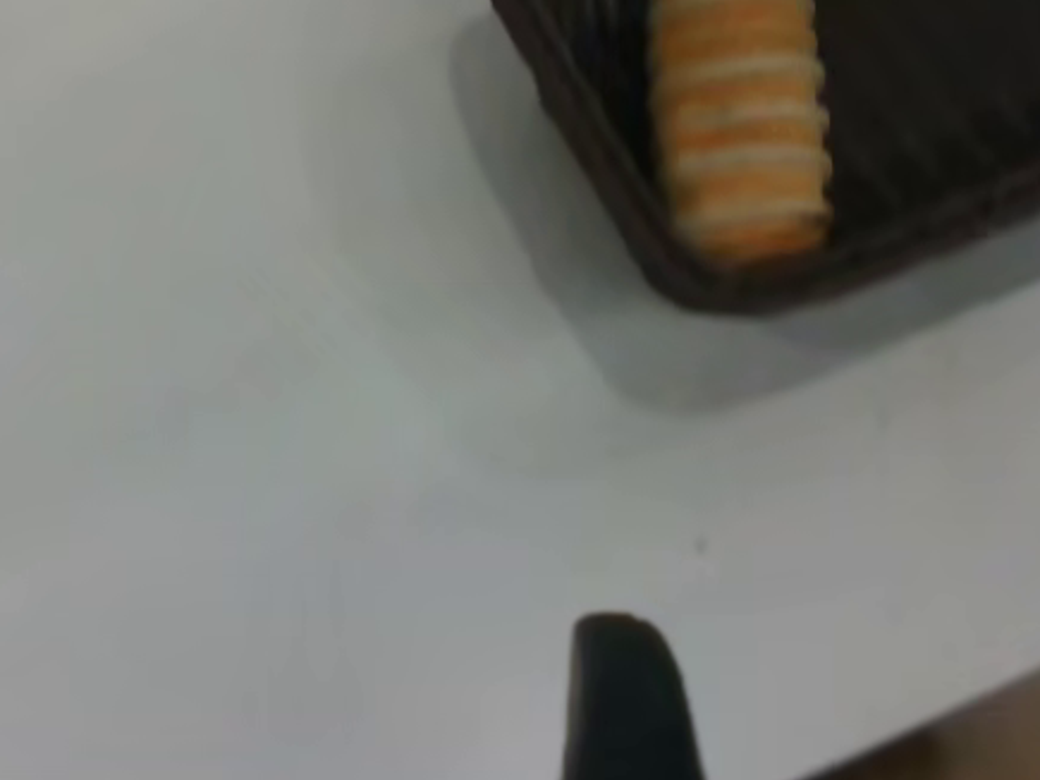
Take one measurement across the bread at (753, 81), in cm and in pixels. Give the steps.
Actual size ≈ 6.3 cm
Opposite edges: (655, 91), (824, 74)
Apparent size = √((824 − 655)² + (91 − 74)²) = 170 px
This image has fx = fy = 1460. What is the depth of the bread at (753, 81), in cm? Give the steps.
Distance = focal length × actual size ÷ apparent size = 1460 × 6.3 ÷ 170 = 54.1 cm
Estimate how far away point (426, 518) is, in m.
0.55
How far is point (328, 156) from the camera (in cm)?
60.3
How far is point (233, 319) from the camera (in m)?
0.58
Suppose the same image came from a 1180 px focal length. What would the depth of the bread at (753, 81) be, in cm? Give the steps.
Distance = focal length × actual size ÷ apparent size = 1180 × 6.3 ÷ 170 = 43.7 cm
